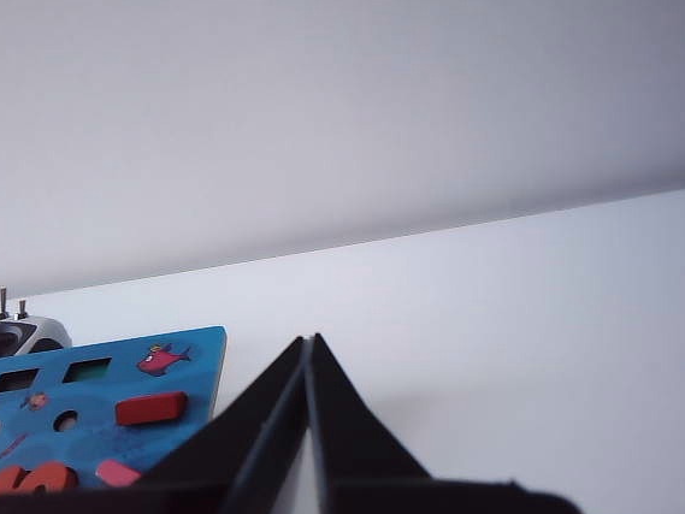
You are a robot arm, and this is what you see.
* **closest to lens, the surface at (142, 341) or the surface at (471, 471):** the surface at (471, 471)
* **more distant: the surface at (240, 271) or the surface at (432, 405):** the surface at (240, 271)
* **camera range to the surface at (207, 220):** 0.626 m
